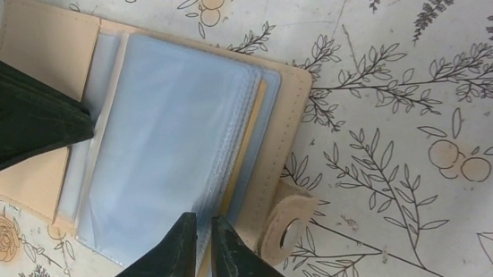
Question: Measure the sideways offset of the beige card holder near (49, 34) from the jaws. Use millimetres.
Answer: 78 millimetres to the left

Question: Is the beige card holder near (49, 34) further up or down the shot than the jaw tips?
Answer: up

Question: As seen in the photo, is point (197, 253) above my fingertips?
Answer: no

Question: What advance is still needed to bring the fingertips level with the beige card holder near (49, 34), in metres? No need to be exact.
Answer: about 0.10 metres

